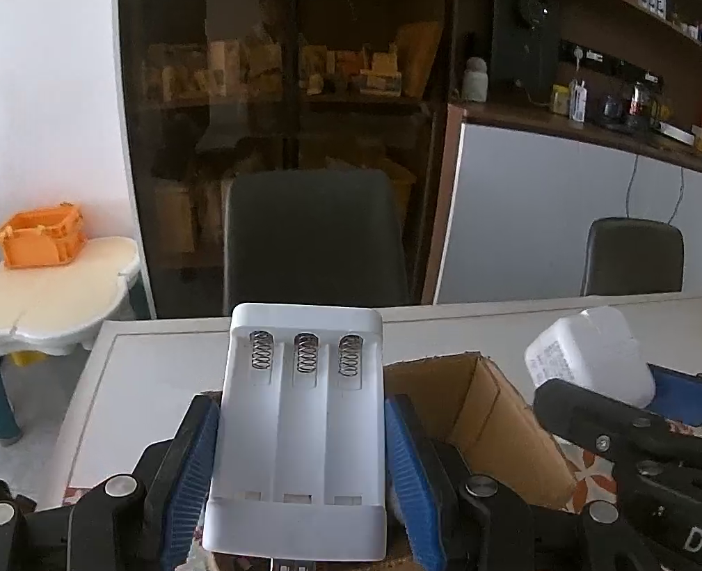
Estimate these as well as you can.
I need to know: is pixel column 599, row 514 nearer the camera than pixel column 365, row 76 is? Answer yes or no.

Yes

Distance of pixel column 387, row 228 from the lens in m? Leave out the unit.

0.940

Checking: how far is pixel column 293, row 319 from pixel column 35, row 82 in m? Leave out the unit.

1.562

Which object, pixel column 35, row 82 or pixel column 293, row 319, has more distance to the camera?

pixel column 35, row 82

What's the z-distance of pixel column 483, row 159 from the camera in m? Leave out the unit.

1.044

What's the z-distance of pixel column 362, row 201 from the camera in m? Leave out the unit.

0.918

